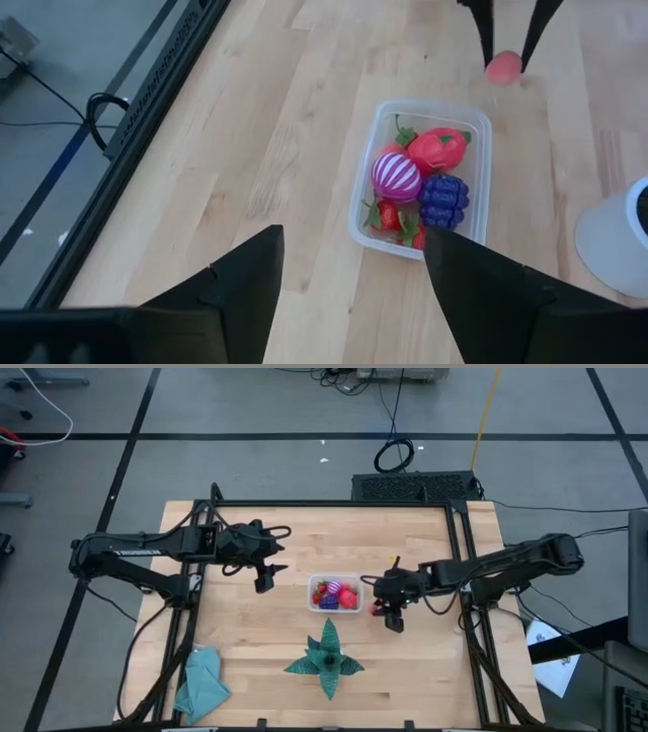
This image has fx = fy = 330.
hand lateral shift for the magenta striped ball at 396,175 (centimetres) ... 6 right
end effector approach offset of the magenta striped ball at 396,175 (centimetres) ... 21
